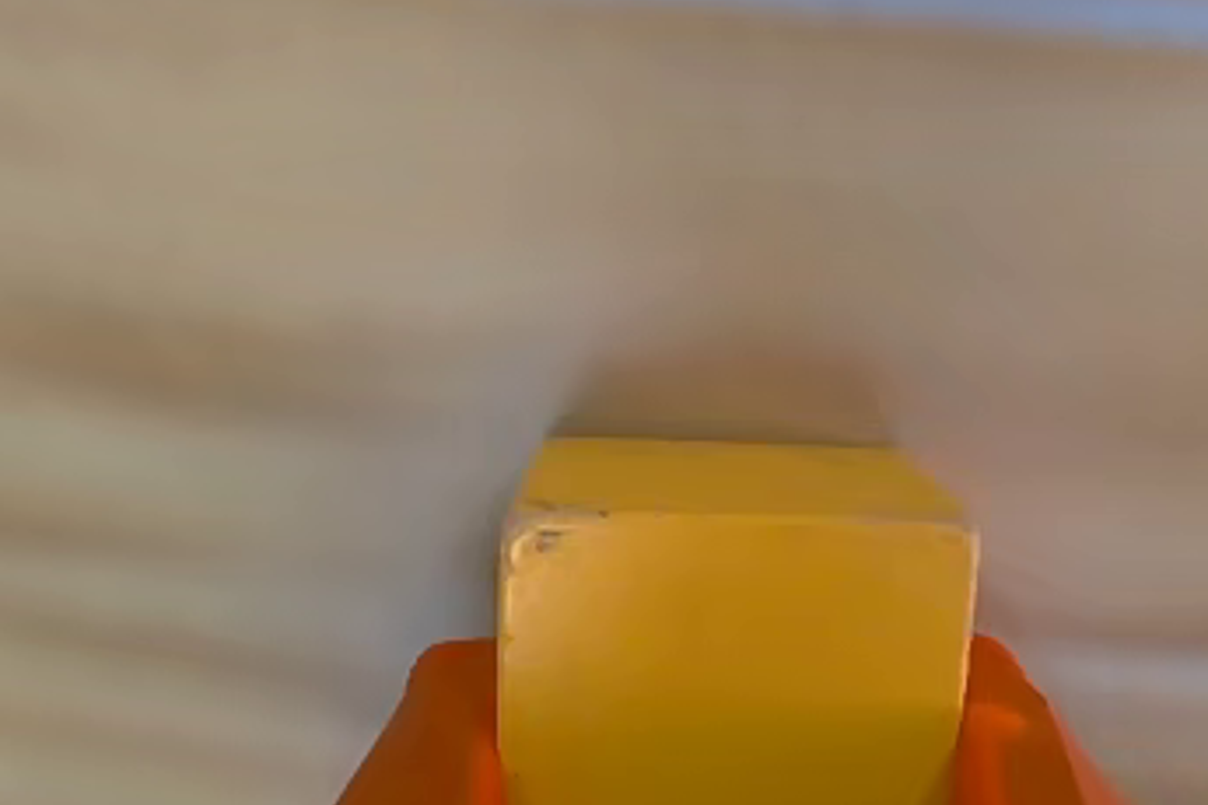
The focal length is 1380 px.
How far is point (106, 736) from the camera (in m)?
0.163
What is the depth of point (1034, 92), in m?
0.139
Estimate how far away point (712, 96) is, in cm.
14.0
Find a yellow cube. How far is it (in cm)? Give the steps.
Pixel: (737, 624)
Opposite edges: (501, 688), (960, 700)
Span in pixels = sqrt((960 - 501)**2 + (700 - 688)**2) = 459 px
True span ~ 4.0 cm
Depth = focal length * true span / span in pixels = 1380 * 4.0 / 459 = 12.0 cm
